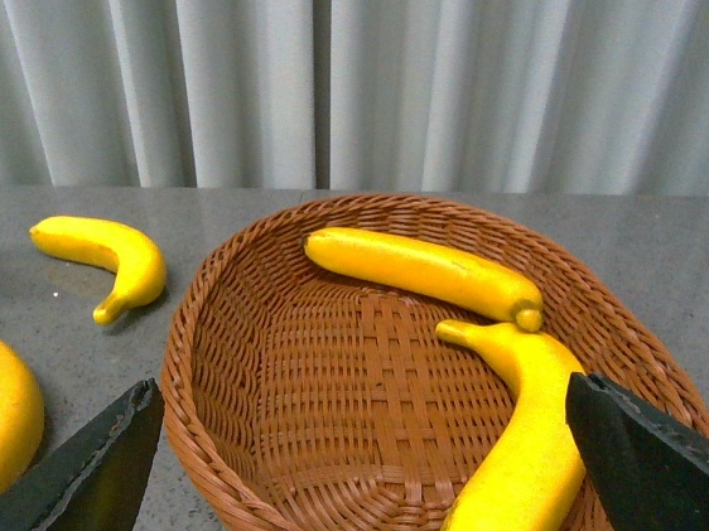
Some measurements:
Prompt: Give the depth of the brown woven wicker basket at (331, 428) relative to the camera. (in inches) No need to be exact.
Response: 11 inches.

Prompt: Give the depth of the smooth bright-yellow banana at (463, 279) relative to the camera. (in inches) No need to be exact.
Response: 14 inches.

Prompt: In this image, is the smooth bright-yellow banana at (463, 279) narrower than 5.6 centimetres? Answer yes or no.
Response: Yes.

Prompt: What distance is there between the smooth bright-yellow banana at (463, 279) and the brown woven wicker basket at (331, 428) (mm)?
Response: 148 millimetres.

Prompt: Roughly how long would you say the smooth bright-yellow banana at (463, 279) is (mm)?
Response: 180 millimetres.

